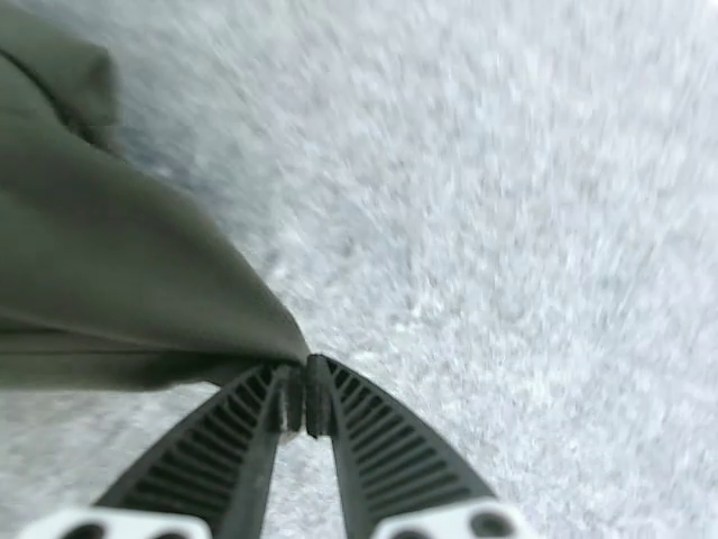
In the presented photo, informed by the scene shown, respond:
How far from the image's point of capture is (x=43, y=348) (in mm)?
154

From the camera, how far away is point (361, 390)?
0.111 meters

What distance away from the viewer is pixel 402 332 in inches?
8.23

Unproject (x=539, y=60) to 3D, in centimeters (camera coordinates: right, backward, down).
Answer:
(9.2, -25.3, -10.1)

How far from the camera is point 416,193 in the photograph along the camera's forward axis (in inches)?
8.71

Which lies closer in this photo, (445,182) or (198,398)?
(198,398)

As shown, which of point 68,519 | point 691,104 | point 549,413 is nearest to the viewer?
point 68,519

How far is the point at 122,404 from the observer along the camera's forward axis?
0.557 feet

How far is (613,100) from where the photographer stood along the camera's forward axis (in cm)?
26.3

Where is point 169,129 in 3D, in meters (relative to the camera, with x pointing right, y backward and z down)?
(-0.069, -0.194, -0.051)

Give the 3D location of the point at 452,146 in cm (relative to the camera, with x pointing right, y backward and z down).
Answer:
(4.5, -23.1, -5.3)

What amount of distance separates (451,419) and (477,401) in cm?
1.4

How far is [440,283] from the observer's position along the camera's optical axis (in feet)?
0.714

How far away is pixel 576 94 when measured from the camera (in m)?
0.257

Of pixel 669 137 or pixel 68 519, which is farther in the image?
pixel 669 137

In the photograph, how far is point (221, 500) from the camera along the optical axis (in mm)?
83

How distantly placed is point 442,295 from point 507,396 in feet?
0.169

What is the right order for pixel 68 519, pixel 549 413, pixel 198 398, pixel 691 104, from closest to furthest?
pixel 68 519
pixel 198 398
pixel 549 413
pixel 691 104

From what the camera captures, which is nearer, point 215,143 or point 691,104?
point 215,143

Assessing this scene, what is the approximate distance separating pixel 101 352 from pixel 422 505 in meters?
0.116

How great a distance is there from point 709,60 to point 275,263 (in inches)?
10.97

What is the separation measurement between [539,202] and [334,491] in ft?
0.509
